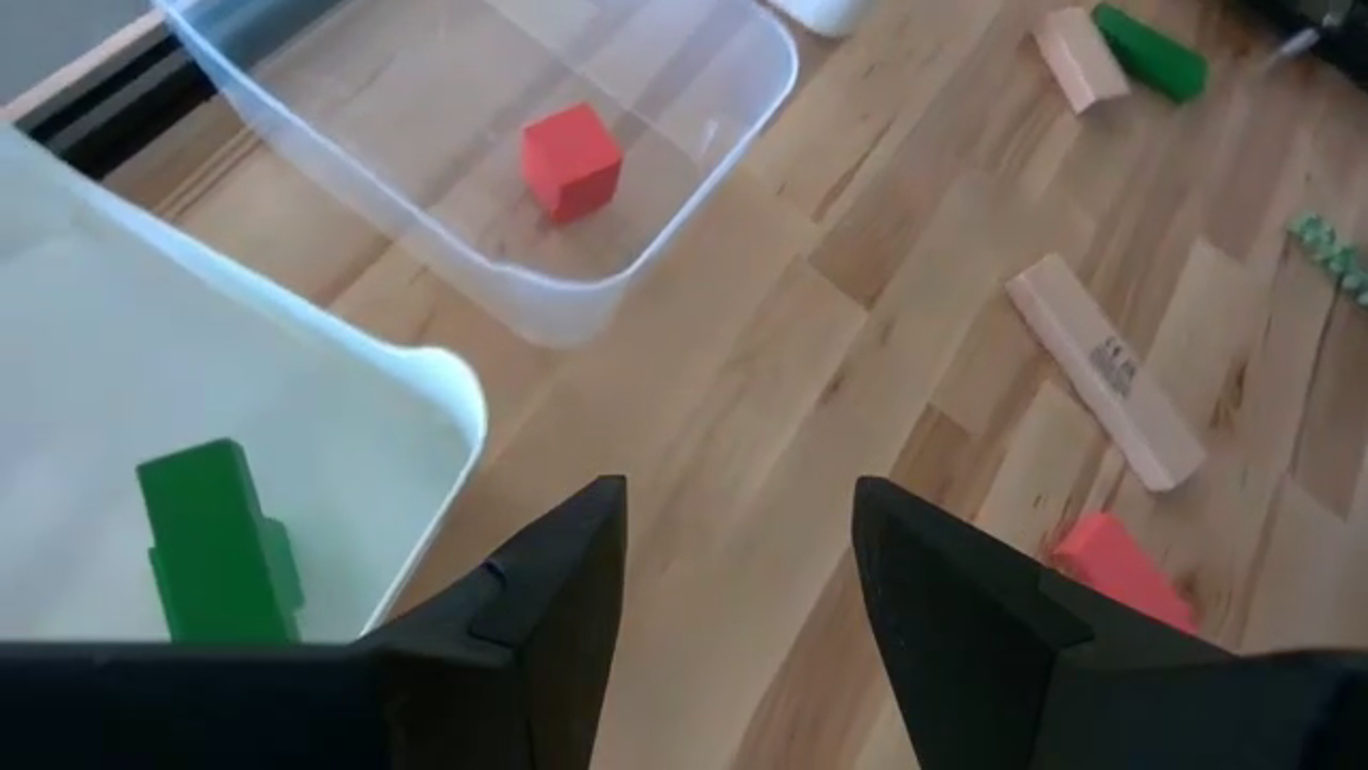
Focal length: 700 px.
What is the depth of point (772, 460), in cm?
29.1
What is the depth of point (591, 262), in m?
0.297
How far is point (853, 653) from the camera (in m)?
0.276
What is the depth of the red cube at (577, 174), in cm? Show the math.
Physical size ~ 4.2 cm
Endpoints: (547, 114), (595, 210)
Size in the image = sqrt((595 - 547)**2 + (210 - 114)**2) = 107 px
Depth = focal length * physical size / size in the image = 700 * 4.2 / 107 = 27.5 cm
